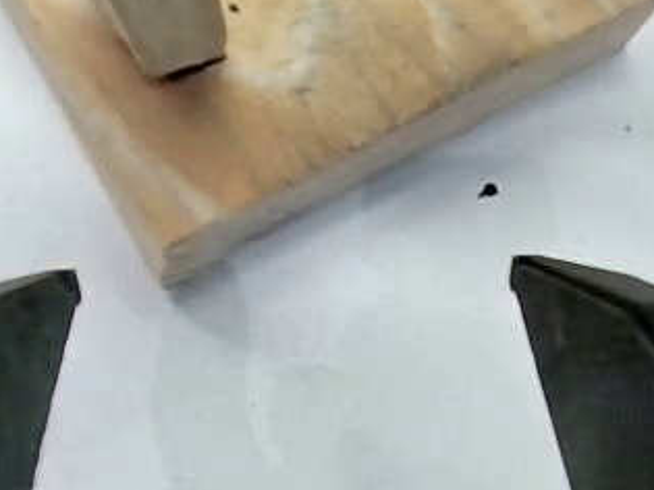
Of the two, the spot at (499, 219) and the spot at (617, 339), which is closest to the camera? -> spot at (617, 339)
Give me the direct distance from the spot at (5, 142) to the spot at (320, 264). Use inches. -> 3.1
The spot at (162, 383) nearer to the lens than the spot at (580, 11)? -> yes
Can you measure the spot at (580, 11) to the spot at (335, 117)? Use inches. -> 2.5
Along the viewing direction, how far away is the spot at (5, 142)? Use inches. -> 5.5
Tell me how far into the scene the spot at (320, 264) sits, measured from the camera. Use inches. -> 5.6
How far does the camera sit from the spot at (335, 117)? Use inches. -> 5.1
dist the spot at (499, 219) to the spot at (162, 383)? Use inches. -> 3.4
